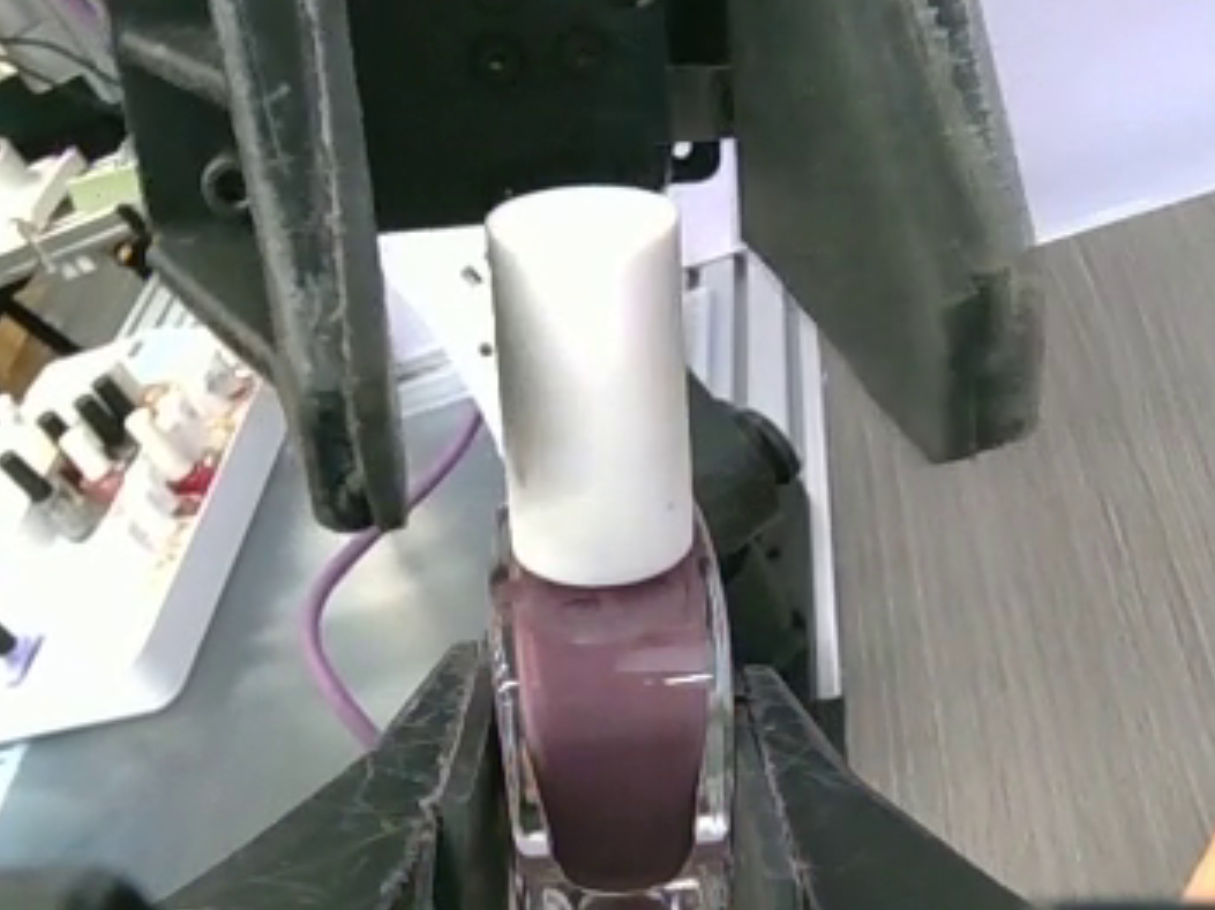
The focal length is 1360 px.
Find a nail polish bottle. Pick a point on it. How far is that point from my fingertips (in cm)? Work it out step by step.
Where the fingertips would meet: pixel (630, 691), depth ≈ 14.9 cm
Nail polish bottle: pixel (610, 738), depth ≈ 11.2 cm
Forward = object depth - fingertip depth = 11.2 - 14.9 = -3.7 cm
Right of the fingertips ≈ -0.1 cm
Down from the fingertips ≈ -0.1 cm
Distance = √(forward² + right² + down²) = √((-3.7)² + (-0.1)² + (-0.1)²) = 3.7 cm
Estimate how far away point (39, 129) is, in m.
1.234
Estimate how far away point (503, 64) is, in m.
0.158
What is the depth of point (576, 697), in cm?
11.2
